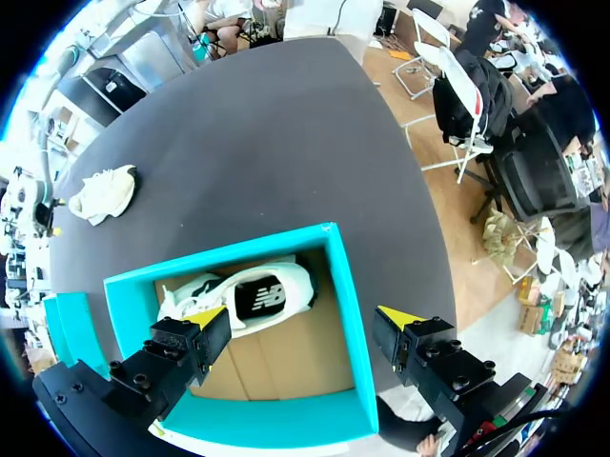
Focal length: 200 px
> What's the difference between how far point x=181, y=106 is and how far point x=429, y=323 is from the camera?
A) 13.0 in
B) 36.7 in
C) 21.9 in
A
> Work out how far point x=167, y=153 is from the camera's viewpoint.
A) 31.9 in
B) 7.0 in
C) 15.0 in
C
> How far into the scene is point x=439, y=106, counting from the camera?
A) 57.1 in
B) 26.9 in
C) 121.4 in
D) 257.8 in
B
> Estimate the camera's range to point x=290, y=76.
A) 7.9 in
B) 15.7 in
B
